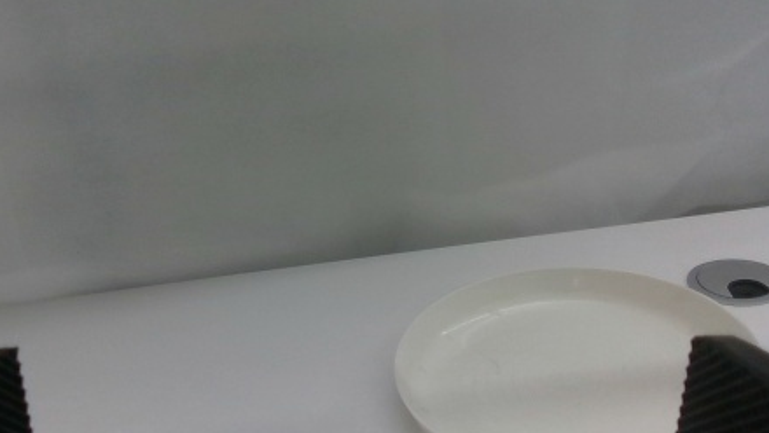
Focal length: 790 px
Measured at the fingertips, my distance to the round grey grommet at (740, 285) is 44.8 cm.
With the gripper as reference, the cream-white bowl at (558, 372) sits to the right.
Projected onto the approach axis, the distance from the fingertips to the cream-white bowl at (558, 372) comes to 27.2 cm.
